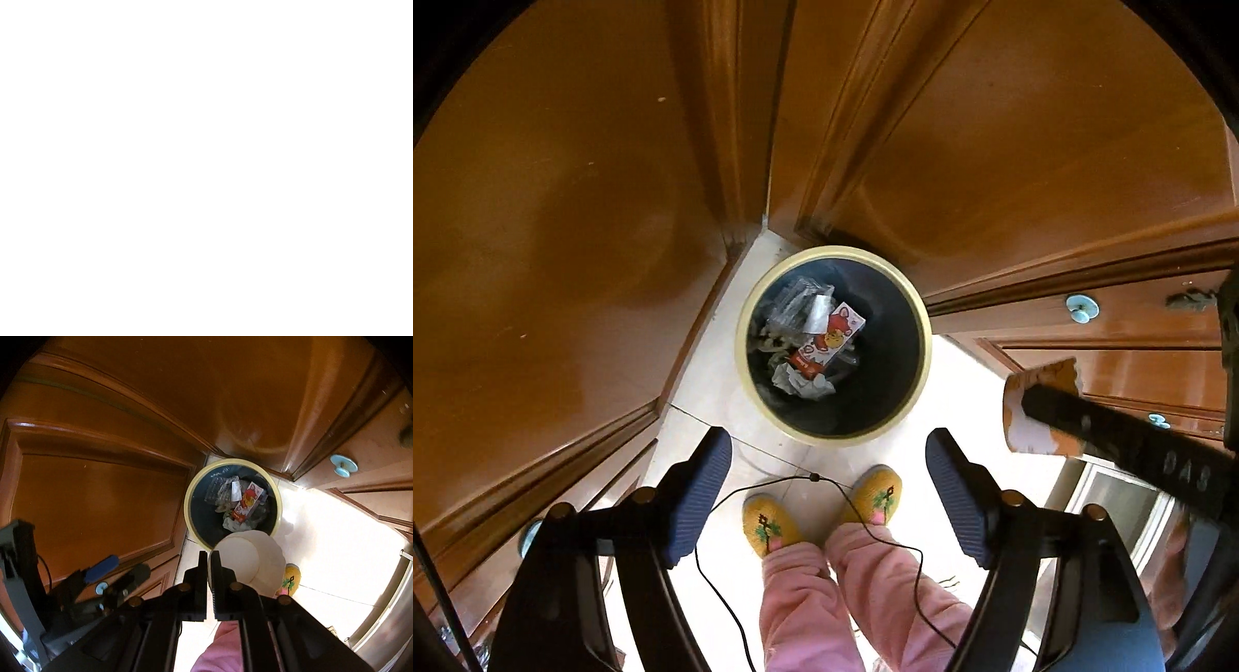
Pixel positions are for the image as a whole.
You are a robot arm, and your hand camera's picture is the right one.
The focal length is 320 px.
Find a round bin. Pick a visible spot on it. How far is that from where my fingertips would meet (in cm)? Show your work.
Where the fingertips would meet: pixel (823, 434), depth ≈ 13.1 cm
Round bin: pixel (834, 251), depth ≈ 36.6 cm
Forward = object depth − fingertip depth = 36.6 − 13.1 = 23.5 cm
Right of the fingertips ≈ 1.3 cm
Down from the fingertips ≈ -15.2 cm
Total distance = √(forward² + right² + down²) = √(23.5² + 1.3² + (-15.2)²) = 28.0 cm
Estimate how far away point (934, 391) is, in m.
0.646
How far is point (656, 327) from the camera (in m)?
0.282
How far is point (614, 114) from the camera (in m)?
0.077
